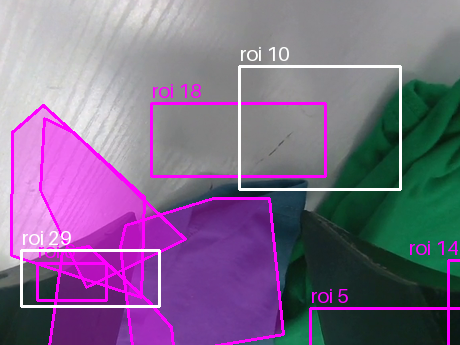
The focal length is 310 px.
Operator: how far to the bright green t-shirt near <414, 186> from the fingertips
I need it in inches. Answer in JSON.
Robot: {"estimate_in": 3.4}
